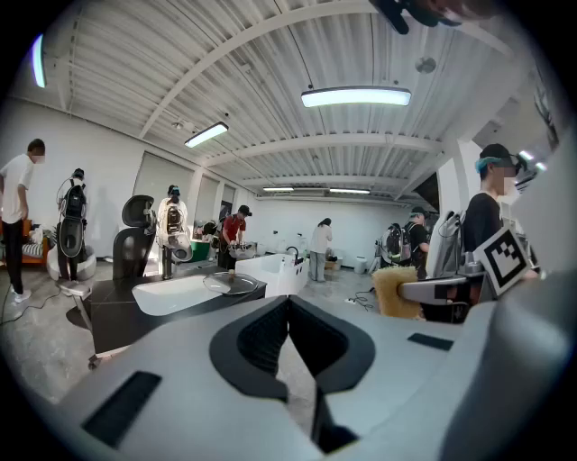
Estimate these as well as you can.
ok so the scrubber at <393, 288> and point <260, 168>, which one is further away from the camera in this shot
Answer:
Point <260, 168>.
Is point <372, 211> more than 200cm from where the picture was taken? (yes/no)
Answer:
Yes.
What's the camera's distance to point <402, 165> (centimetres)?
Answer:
237.6cm.
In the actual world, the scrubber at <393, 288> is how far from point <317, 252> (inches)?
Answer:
112.3in.
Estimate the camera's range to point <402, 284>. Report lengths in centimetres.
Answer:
16.4cm.
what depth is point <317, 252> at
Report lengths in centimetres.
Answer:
294.6cm.
